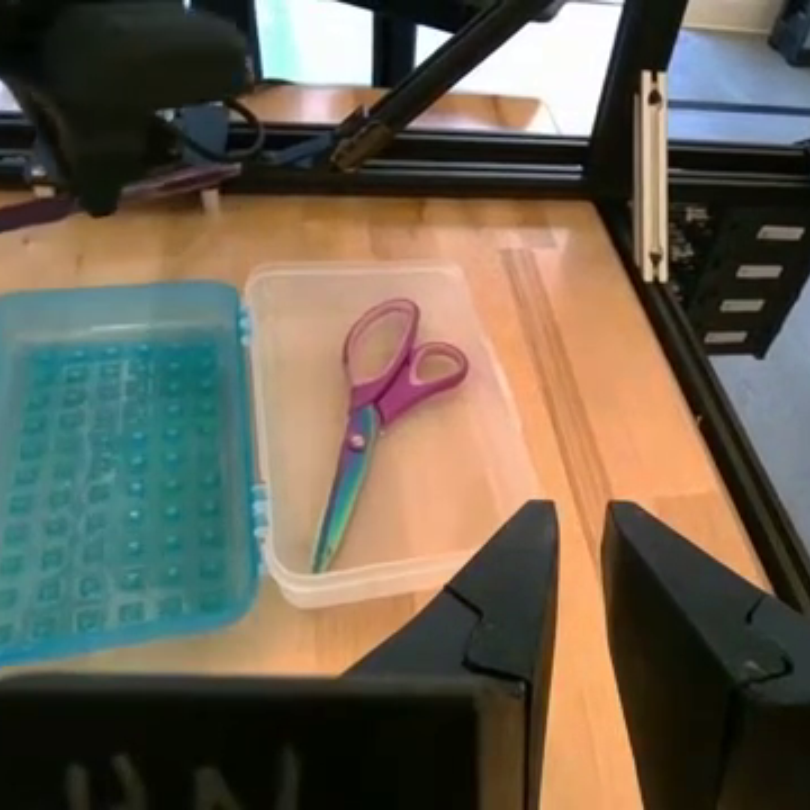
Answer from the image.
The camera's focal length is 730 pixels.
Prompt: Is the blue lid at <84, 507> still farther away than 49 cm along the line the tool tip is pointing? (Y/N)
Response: N

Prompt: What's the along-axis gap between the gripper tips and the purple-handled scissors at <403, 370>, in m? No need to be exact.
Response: roughly 0.33 m

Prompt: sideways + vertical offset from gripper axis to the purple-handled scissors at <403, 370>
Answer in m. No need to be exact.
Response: left: 0.08 m; down: 0.07 m

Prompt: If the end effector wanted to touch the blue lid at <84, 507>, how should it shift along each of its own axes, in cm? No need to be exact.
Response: left: 22 cm; down: 11 cm; forward: 22 cm

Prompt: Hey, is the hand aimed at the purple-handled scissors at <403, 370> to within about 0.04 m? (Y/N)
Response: N

